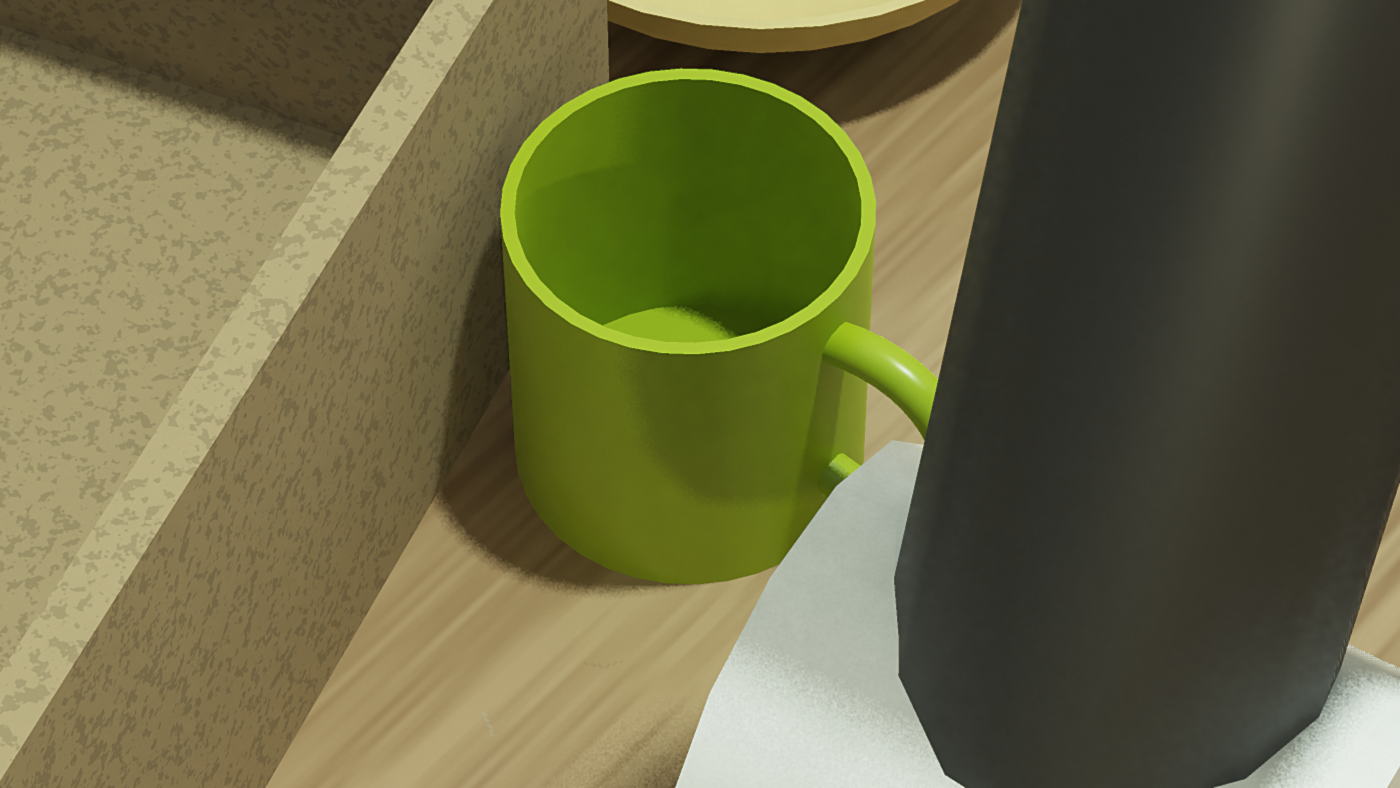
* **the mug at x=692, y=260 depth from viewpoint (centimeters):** 93.7
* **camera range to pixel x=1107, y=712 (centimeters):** 64.4
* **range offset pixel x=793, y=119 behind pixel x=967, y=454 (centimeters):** 24.8
